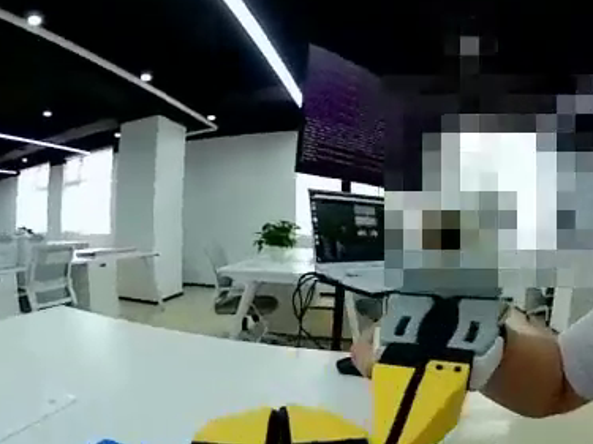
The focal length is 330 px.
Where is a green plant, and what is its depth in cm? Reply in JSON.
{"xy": [275, 234], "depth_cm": 283.2}
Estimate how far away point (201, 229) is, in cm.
487.2
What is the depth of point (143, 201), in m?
4.069
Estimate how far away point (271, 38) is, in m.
2.267
